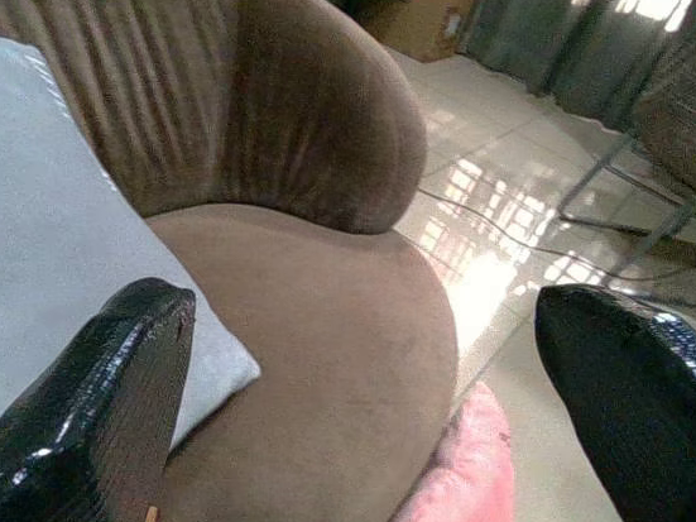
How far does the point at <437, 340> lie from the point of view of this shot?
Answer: Approximately 0.654 metres.
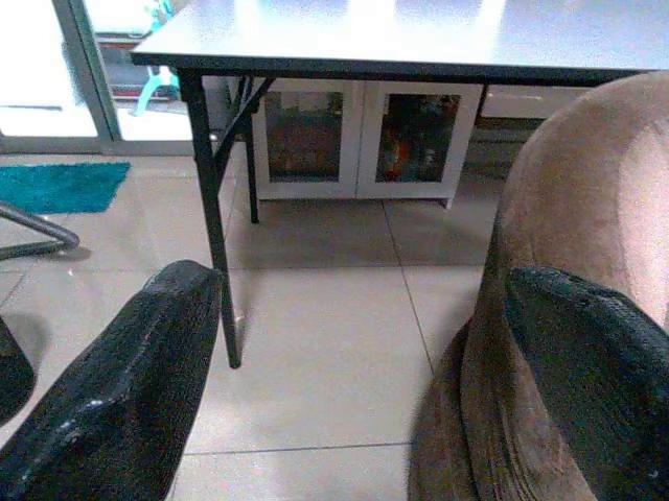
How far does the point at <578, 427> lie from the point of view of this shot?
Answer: Approximately 0.078 metres.
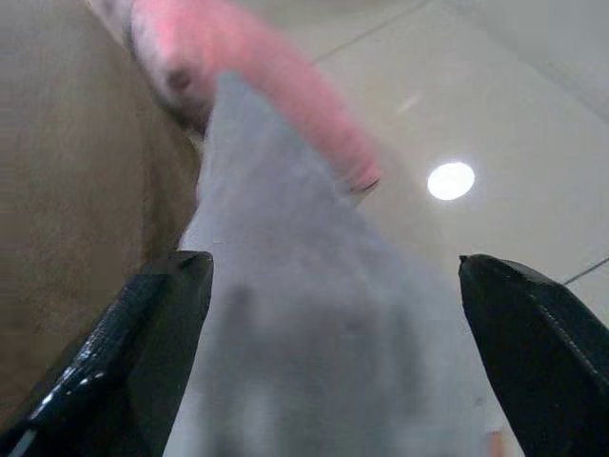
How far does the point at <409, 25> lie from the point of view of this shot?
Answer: Approximately 0.680 metres.
